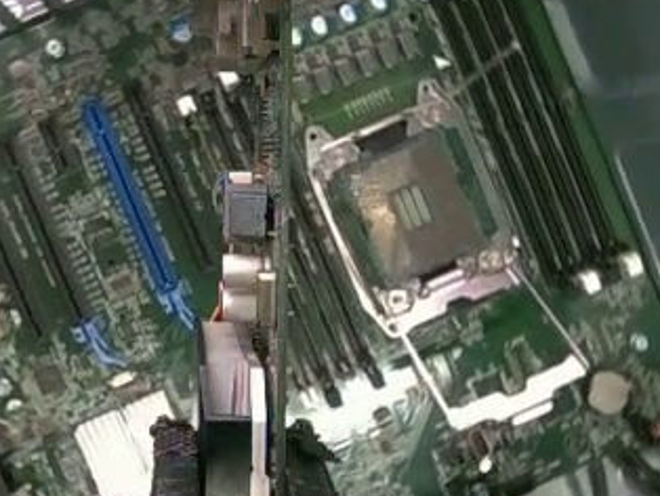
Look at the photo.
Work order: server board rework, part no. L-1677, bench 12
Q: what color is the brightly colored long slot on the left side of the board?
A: blue
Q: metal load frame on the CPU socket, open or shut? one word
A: Open
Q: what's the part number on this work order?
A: L-1677
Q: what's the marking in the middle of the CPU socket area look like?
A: pale parallel stripes
Q: Which of these two is further from the camera: the spot at (217, 412), the spot at (13, 461)? Return JSON.
A: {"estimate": "spot at (13, 461)"}
